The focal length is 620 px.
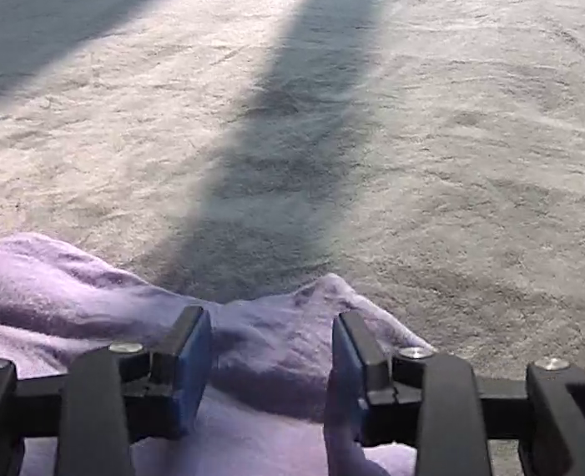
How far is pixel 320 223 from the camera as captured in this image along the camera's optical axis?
9.70 inches

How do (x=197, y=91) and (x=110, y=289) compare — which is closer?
(x=110, y=289)

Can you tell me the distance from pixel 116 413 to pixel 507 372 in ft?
0.453

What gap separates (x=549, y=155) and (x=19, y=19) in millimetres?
499

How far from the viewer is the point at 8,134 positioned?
34.3 centimetres

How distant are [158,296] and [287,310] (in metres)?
0.047

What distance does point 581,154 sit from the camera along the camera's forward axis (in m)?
0.262

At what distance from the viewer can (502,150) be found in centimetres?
27.0

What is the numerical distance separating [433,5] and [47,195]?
0.994 feet

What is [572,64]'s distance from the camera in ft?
1.083

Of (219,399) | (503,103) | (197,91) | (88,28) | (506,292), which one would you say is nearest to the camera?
(219,399)

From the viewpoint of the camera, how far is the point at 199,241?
244 millimetres

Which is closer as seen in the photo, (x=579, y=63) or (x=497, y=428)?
(x=497, y=428)

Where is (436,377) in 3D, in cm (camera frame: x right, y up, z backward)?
(2.2, -2.1, -9.1)

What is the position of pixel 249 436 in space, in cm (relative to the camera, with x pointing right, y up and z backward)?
(-1.1, -5.2, -15.6)

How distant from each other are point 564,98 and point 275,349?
223 millimetres

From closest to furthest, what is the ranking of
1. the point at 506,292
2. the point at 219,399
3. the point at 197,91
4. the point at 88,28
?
1. the point at 219,399
2. the point at 506,292
3. the point at 197,91
4. the point at 88,28

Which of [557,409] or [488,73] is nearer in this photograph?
[557,409]

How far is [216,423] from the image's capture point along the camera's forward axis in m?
0.160

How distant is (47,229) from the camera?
0.262 m

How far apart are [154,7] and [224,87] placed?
0.645 ft

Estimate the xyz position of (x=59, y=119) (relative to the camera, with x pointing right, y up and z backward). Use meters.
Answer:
(-0.140, 0.069, -0.349)

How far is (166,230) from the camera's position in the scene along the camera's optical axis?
9.90 inches
